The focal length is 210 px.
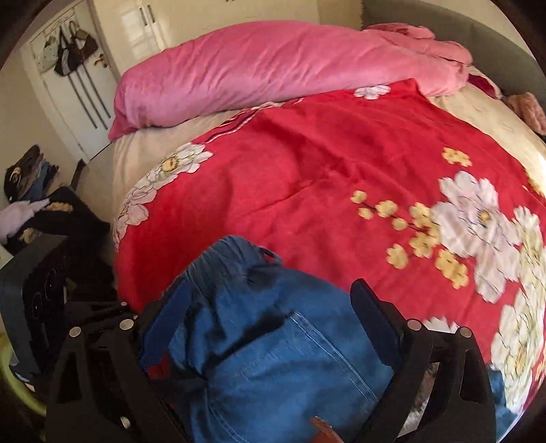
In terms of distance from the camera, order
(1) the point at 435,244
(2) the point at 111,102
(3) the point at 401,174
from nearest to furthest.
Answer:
(1) the point at 435,244, (3) the point at 401,174, (2) the point at 111,102

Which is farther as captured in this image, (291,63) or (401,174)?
(291,63)

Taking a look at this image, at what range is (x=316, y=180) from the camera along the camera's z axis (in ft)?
0.773

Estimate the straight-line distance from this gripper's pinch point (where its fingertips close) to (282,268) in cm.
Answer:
1.1

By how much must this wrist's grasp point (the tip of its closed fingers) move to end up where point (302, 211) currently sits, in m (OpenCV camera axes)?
(0.031, -0.050, 0.083)

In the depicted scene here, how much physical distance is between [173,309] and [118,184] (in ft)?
1.178

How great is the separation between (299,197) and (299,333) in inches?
5.73

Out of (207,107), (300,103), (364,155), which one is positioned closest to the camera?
(364,155)

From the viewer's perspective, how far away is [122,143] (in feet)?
1.438

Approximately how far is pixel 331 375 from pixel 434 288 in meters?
0.117

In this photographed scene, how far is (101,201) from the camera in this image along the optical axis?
1.255m

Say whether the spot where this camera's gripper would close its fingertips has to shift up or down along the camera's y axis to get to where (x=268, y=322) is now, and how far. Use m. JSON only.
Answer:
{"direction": "down", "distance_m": 0.025}

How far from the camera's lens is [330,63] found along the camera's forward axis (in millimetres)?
325

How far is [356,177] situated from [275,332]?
0.606 ft

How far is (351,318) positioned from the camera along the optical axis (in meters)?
0.119

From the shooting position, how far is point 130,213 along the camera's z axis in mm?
221

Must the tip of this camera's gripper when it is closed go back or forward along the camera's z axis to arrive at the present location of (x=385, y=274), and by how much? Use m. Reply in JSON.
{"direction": "forward", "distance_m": 0.029}

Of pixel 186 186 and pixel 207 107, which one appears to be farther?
pixel 207 107

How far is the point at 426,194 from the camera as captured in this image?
18.5 cm

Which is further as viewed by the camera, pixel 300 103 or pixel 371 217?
pixel 300 103

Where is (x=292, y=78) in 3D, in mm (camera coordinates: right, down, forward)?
(43, -290, 342)

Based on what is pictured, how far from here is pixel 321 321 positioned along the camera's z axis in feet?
0.394

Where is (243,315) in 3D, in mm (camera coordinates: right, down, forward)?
(-17, 56, 119)

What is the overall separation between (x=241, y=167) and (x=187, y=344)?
0.214 metres

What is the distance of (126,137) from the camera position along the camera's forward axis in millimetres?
451

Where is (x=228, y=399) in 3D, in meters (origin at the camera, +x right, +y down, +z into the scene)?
(-0.028, 0.115, 0.099)

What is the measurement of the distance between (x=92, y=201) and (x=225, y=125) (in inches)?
68.71
